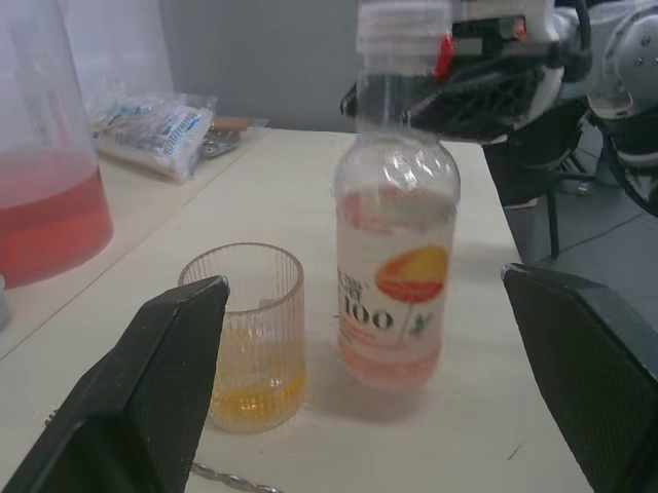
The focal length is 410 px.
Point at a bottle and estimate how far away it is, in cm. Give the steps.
Position in the image: (396, 187)
Endpoints: (335, 196), (459, 196)
Apparent size = 459 - 335 = 124 px
Real size ≈ 5.9 cm
Depth = focal length * real size / apparent size = 410 * 5.9 / 124 = 19.5 cm
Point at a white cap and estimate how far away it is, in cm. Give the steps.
Position in the image: (396, 28)
Endpoints: (358, 29), (450, 29)
Apparent size = 450 - 358 = 92 px
Real size ≈ 3.8 cm
Depth = focal length * real size / apparent size = 410 * 3.8 / 92 = 16.9 cm
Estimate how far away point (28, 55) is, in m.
0.314
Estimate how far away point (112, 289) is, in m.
0.366
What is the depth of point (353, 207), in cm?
19.1
